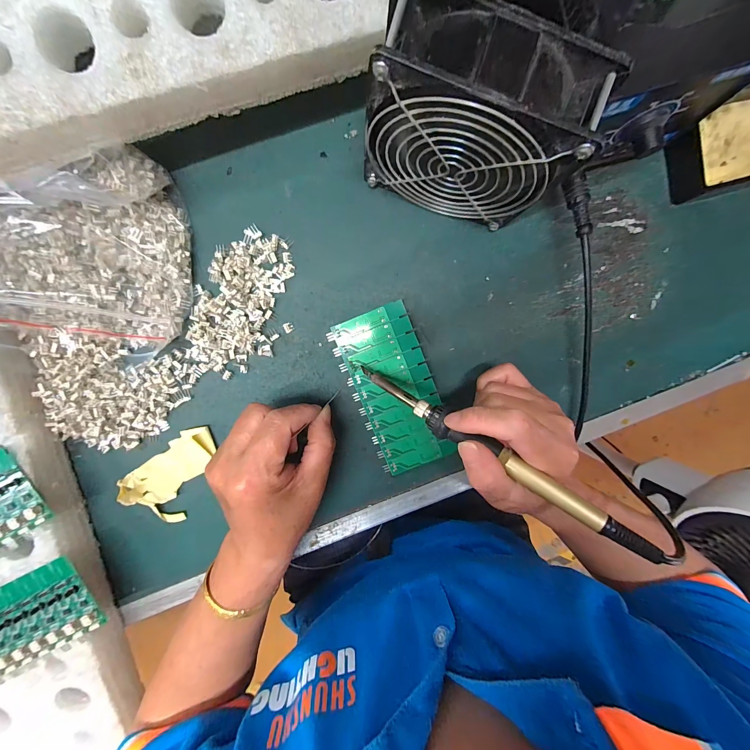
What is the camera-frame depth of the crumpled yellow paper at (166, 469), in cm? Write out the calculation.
Edge pixels: (207, 425), (164, 521)
Physical size across the line of sight ≈ 8.7 cm
Size in the image = sqrt((207 - 164)^2 + (521 - 425)^2) = 105 px
Focal length ≈ 320 px
Depth = focal length * physical size / size in the image = 320 * 8.7 / 105 = 26.5 cm
